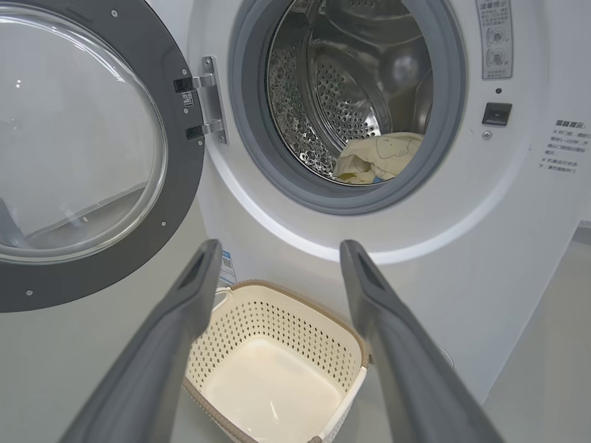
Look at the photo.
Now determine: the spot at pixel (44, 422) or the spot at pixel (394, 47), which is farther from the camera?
the spot at pixel (394, 47)
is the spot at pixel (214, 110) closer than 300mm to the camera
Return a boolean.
false
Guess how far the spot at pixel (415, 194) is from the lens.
389mm
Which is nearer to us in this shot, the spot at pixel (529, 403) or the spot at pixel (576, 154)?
the spot at pixel (576, 154)
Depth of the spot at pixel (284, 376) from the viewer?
544mm
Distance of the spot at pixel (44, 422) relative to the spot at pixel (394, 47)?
960mm
